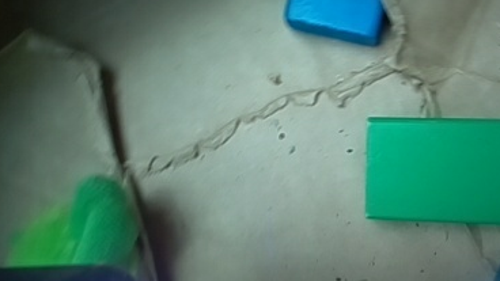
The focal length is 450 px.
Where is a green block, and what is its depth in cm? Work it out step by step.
Pixel: (465, 170)
Opposite edges: (477, 222), (480, 119)
Apparent span = sqrt((480 - 477)^2 + (222 - 119)^2) = 103 px
Real span ≈ 2.8 cm
Depth = focal length * real span / apparent span = 450 * 2.8 / 103 = 12.2 cm
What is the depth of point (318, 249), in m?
0.14
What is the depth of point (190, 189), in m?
0.15
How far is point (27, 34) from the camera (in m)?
0.16
